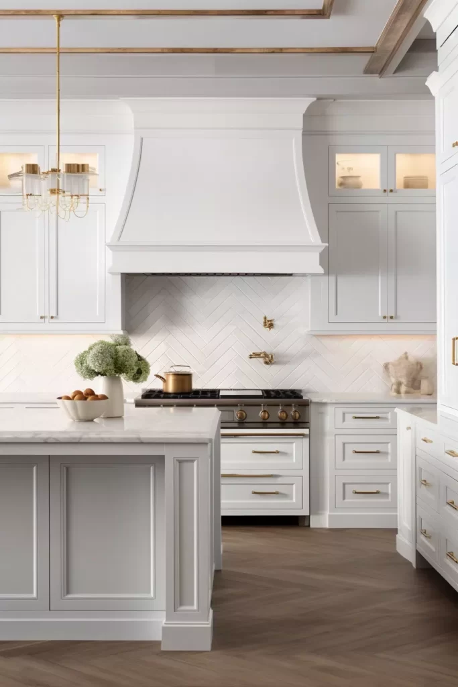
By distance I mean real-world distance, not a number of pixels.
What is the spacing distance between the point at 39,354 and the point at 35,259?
817mm

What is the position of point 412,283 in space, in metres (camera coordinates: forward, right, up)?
(4.93, 1.37, 0.45)

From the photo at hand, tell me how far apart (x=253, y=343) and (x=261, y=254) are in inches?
35.0

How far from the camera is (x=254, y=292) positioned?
5.28 meters

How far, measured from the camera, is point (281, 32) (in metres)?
4.00

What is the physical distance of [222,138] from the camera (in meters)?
4.72

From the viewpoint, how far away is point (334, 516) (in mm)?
4691

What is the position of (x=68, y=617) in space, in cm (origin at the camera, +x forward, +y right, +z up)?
(283, -69, -118)

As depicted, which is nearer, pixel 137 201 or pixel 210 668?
pixel 210 668

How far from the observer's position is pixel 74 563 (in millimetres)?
2830

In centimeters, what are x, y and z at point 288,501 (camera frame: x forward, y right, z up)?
(468, 42, -112)

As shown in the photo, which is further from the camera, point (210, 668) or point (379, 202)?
point (379, 202)

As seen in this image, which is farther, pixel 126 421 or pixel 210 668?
pixel 126 421

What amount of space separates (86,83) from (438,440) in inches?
133

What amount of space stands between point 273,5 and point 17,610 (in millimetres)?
3359

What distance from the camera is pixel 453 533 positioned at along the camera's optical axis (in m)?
3.11

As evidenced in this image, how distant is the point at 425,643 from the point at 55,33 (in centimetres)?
389

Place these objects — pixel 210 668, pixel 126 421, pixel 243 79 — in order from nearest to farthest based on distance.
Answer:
1. pixel 210 668
2. pixel 126 421
3. pixel 243 79

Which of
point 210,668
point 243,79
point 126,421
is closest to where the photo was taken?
point 210,668

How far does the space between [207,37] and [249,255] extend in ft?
4.69

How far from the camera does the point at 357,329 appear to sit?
16.1 feet

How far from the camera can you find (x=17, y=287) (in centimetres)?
488

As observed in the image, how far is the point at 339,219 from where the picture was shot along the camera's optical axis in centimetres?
490
